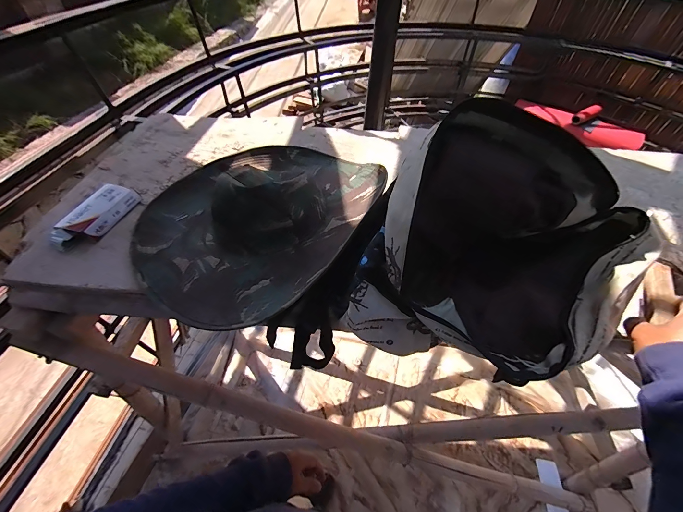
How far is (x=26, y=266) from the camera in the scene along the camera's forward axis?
48.3cm

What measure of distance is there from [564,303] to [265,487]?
500 mm

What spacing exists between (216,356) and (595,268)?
4.933 ft

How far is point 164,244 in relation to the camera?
0.514 m

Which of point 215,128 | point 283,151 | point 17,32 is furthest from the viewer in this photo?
point 17,32

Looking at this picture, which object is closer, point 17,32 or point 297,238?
point 297,238

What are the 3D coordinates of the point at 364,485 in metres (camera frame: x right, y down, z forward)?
(0.090, 0.890, 1.158)

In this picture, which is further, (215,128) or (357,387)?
(357,387)

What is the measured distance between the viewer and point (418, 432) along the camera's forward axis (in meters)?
0.842

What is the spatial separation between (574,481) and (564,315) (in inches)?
50.66

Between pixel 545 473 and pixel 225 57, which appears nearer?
pixel 545 473

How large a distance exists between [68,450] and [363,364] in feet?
6.719

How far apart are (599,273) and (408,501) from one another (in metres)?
1.178

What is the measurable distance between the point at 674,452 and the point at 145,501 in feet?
1.940

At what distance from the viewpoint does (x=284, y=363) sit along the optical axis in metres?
1.444

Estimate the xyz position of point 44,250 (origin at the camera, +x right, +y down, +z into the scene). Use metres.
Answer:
(-0.492, -0.008, 0.496)

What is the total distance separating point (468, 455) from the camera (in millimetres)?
1242

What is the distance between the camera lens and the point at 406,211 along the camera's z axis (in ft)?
1.021

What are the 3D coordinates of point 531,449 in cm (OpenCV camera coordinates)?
(80.3, 81.8, 126.1)

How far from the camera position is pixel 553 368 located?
1.013ft

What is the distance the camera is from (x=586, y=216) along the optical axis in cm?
34.6

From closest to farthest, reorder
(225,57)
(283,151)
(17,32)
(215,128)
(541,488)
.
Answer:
(283,151), (215,128), (17,32), (541,488), (225,57)

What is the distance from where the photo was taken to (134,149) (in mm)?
698
